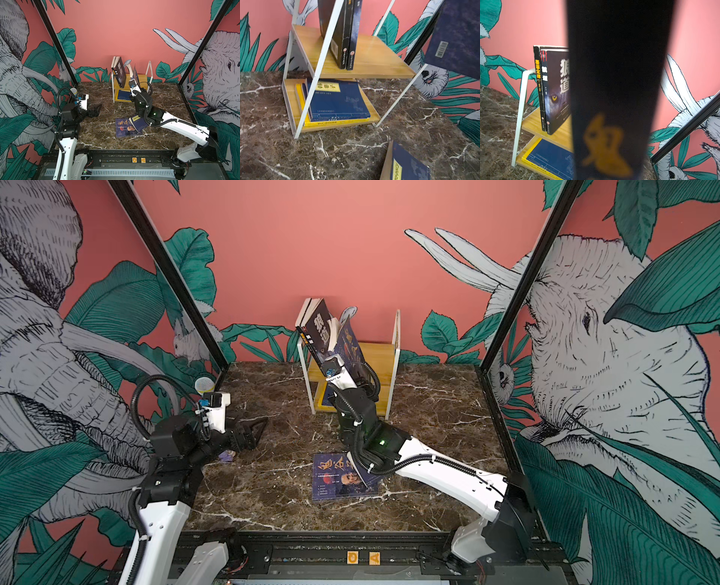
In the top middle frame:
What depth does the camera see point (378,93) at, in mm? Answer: 743 millimeters.
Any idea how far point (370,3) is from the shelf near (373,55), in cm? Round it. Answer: 30 centimeters.
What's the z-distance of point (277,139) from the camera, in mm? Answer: 373 millimeters.
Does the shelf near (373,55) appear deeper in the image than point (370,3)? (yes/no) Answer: No.
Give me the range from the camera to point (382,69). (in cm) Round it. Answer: 42 centimeters.
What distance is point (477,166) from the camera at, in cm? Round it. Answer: 66 centimeters.
